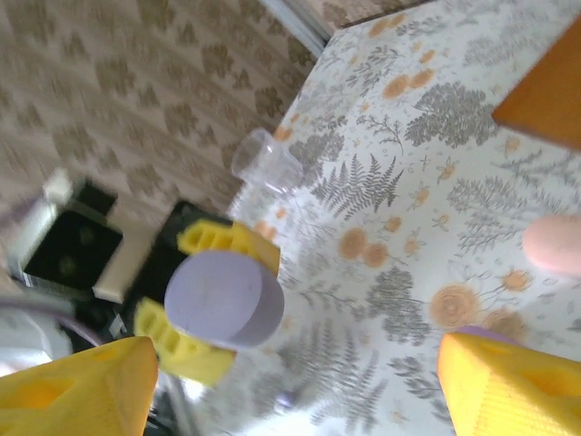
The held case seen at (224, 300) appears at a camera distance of 15 centimetres.
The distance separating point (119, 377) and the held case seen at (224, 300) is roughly 7 centimetres.
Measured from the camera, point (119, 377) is 8 centimetres away.
